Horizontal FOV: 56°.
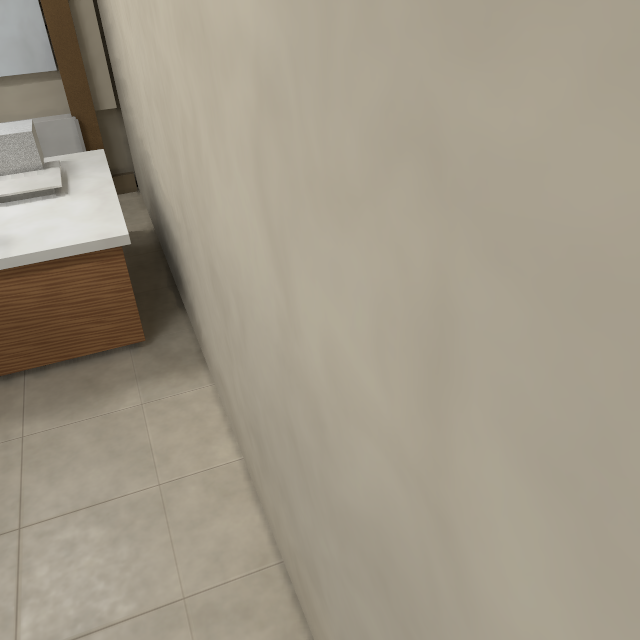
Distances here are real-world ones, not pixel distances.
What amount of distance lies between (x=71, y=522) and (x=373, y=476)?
6.711 ft

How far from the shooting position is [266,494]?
7.836 feet

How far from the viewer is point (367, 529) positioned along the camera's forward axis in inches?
44.74

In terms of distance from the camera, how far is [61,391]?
10.903ft

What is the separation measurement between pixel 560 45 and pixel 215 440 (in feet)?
9.048

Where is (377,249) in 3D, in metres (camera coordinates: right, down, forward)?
(0.075, -0.092, 0.776)

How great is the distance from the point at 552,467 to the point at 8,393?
3.421 m

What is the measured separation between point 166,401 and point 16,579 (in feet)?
3.615

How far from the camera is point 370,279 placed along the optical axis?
2.701 ft

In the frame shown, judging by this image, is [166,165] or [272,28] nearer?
[272,28]

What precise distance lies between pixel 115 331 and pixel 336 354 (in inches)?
107.22

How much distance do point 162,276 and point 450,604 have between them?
3.846 m

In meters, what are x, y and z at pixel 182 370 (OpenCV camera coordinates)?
(-0.793, 0.291, 3.435)

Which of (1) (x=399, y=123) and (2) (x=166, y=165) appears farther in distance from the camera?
(2) (x=166, y=165)

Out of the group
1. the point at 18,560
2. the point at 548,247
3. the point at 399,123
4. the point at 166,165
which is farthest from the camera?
the point at 166,165

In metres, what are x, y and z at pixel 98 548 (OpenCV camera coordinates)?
(-0.919, 0.948, 2.471)

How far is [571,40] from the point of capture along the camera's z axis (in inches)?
15.58

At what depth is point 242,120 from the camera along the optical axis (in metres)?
1.287

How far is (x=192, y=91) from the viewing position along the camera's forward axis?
1775mm

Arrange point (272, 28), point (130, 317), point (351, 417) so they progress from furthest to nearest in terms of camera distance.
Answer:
point (130, 317), point (351, 417), point (272, 28)

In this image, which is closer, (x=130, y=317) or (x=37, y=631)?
(x=37, y=631)

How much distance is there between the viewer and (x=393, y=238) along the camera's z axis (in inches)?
28.48

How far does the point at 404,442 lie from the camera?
0.850 m
